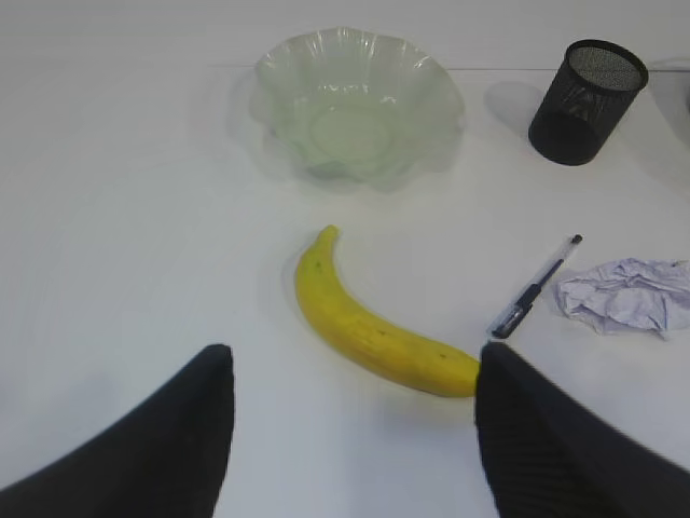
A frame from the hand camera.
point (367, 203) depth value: 53 centimetres
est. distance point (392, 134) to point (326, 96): 9 centimetres
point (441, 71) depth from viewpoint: 57 centimetres
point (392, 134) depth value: 59 centimetres
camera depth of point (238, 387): 41 centimetres
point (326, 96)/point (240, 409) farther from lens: point (326, 96)
